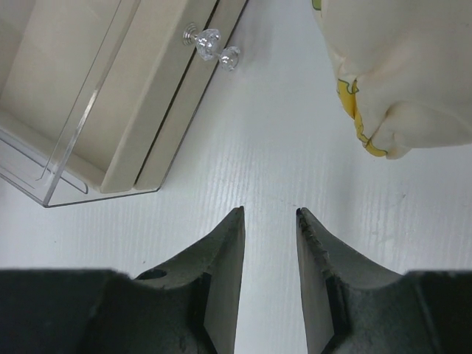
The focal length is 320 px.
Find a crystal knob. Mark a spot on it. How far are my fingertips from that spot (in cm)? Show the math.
Where the fingertips would meet: at (269, 214), depth ≈ 15.0 cm
Crystal knob: at (206, 40), depth ≈ 18.7 cm
Forward = object depth - fingertip depth = 18.7 - 15.0 = 3.7 cm
Right of the fingertips ≈ -3.8 cm
Down from the fingertips ≈ -9.8 cm
Distance = sqrt(forward^2 + right^2 + down^2) = sqrt(3.7^2 + (-3.8)^2 + (-9.8)^2) = 11.1 cm
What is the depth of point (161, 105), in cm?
20.5
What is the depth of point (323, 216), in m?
0.232
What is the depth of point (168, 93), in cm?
20.4
